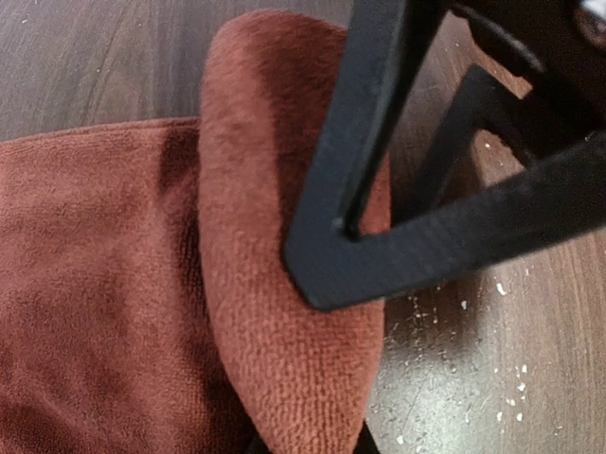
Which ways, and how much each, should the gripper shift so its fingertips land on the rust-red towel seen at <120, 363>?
70 mm to the left; 6 mm up; 4 mm forward

